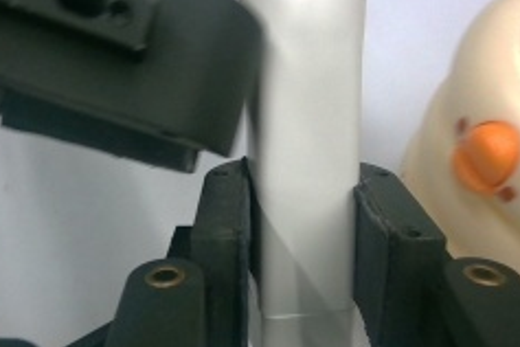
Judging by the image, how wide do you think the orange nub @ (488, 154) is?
1.5 cm
